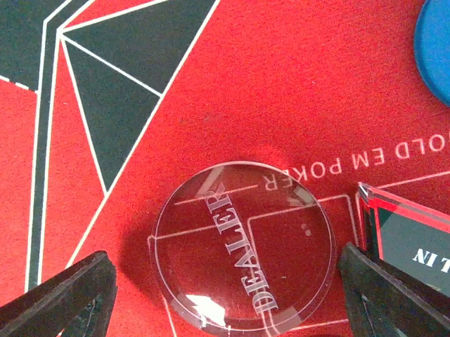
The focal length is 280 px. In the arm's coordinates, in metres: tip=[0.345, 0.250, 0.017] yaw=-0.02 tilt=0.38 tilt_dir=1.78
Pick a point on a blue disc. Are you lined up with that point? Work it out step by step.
Blue disc: at (436, 56)
Going straight down, the gripper lands at: (228, 261)
Offset right in the image ≈ 0.064 m
Offset up in the image ≈ 0.067 m
Image right, in the arm's axes = (cos(yaw), sin(yaw)) = (cos(-0.02), sin(-0.02)) = (1.000, -0.020)
Image up, in the arm's axes = (-sin(yaw), cos(yaw)) = (0.020, 1.000)
Move = offset right × image right + offset up × image up = 0.064 × (1.000, -0.020) + 0.067 × (0.020, 1.000) = (0.065, 0.066) m
Goal = tip + move = (0.345, 0.250) + (0.065, 0.066) = (0.410, 0.316) m
Length of the move = √(0.065² + 0.066²) = 0.093 m
Lined up (within 0.02 m)? 0.093 ≥ 0.02, so no
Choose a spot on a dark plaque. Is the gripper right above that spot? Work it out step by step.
Dark plaque: at (411, 239)
Going straight down, the gripper lands at: (228, 261)
Offset right in the image ≈ 0.059 m
Offset up in the image ≈ 0.011 m
Image right, in the arm's axes = (cos(yaw), sin(yaw)) = (cos(-0.02), sin(-0.02)) = (1.000, -0.020)
Image up, in the arm's axes = (-sin(yaw), cos(yaw)) = (0.020, 1.000)
Move = offset right × image right + offset up × image up = 0.059 × (1.000, -0.020) + 0.011 × (0.020, 1.000) = (0.059, 0.010) m
Goal = tip + move = (0.345, 0.250) + (0.059, 0.010) = (0.404, 0.260) m
Length of the move = √(0.059² + 0.010²) = 0.060 m
Lined up (within 0.02 m)? 0.060 ≥ 0.02, so no
